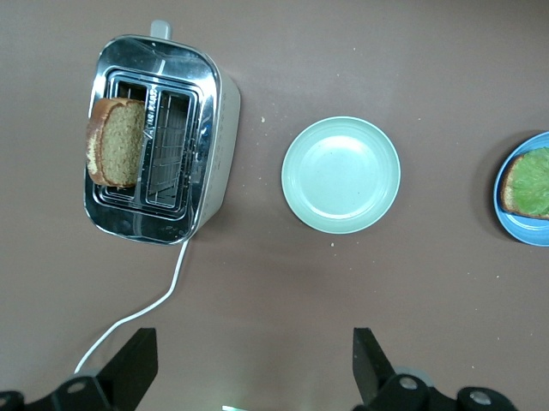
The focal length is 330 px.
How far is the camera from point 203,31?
53.9cm

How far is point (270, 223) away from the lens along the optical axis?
602mm

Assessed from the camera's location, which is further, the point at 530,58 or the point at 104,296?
the point at 104,296

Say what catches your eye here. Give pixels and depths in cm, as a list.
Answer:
- toaster (214, 128): 39.9 cm

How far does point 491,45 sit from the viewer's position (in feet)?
1.744

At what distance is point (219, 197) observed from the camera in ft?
1.762

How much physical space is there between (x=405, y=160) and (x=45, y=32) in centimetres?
64.0

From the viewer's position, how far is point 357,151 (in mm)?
563

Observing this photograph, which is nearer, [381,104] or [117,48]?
[117,48]

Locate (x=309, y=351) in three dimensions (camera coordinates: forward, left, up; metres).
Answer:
(0.653, -0.063, -0.282)

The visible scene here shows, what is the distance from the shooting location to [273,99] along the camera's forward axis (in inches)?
21.97

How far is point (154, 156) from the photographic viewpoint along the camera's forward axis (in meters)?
0.410

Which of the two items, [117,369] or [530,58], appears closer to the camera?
[117,369]

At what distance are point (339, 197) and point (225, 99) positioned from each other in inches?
10.39

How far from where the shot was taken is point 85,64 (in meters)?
0.555

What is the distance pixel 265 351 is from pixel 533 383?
0.532 meters

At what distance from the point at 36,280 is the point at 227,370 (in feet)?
1.360

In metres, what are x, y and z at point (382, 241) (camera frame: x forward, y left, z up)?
(0.602, -0.190, -0.058)
